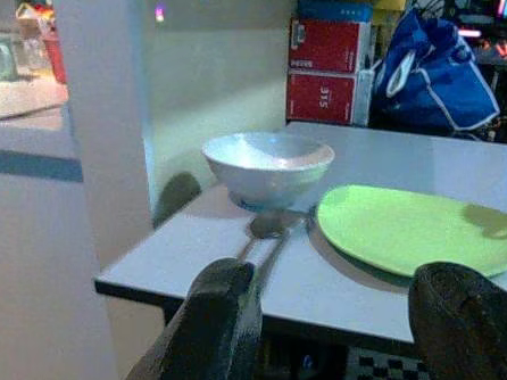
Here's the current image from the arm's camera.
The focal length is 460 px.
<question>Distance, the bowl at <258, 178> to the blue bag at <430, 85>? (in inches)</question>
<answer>24.9 in.</answer>
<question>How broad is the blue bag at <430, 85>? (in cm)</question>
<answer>24.5 cm.</answer>
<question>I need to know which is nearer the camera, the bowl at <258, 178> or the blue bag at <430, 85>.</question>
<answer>The bowl.</answer>
